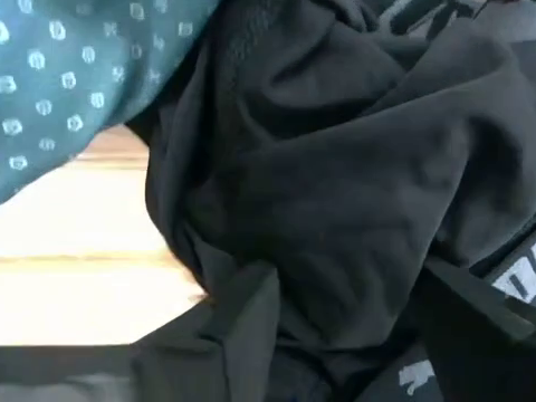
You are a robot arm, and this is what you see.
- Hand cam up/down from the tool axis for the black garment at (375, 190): up
